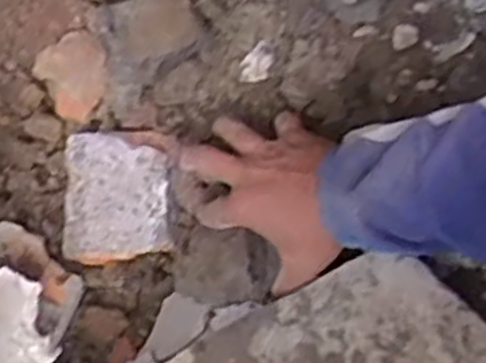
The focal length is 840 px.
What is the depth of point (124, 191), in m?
0.755
